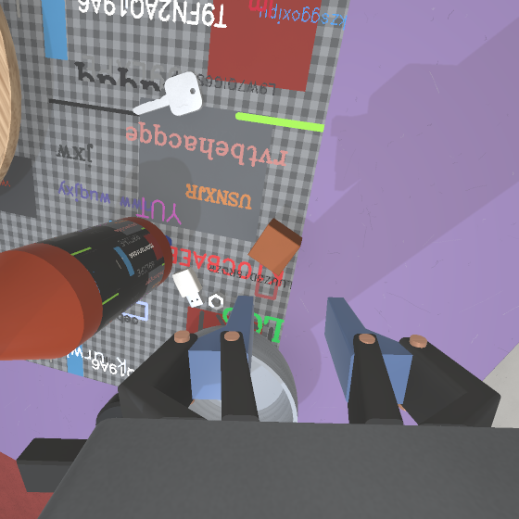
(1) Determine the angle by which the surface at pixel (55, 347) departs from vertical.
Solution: Approx. 33 degrees
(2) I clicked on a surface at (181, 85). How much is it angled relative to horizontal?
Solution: Approx. 0 degrees
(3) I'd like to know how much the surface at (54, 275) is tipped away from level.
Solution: Approx. 57 degrees
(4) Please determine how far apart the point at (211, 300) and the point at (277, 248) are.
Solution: Approx. 0.084 m
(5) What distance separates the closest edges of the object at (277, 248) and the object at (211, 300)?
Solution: Approx. 0.053 m
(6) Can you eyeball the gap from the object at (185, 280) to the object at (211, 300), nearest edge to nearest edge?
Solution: Approx. 0.006 m
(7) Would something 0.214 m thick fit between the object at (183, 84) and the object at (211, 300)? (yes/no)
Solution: No
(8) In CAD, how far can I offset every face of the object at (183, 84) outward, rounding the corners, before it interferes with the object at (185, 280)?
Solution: Approx. 0.118 m
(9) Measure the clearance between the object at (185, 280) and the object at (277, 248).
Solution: Approx. 0.059 m
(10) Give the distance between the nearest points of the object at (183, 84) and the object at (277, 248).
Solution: Approx. 0.095 m
